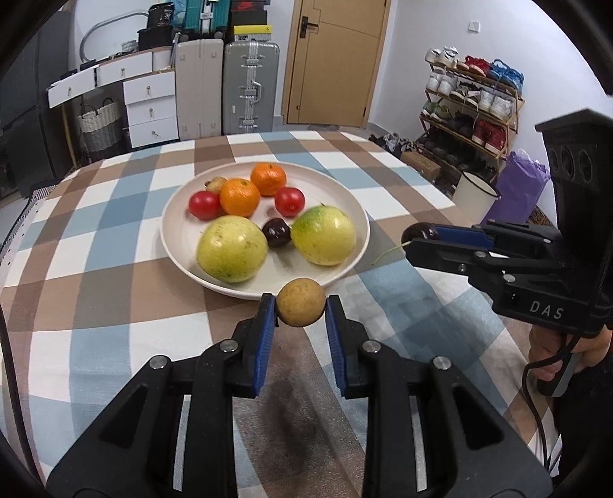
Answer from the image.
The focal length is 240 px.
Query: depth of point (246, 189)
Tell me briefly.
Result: 253 mm, roughly.
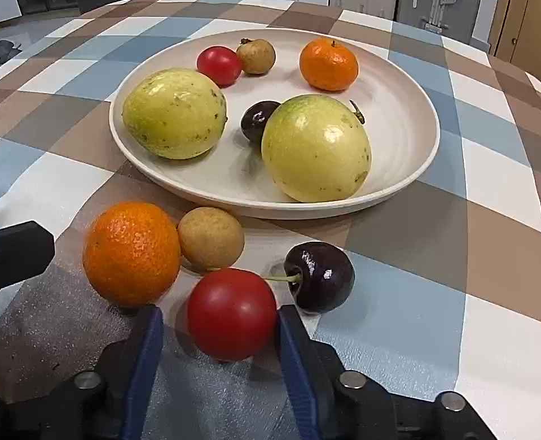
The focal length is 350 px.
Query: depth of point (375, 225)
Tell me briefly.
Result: 179 mm, roughly.
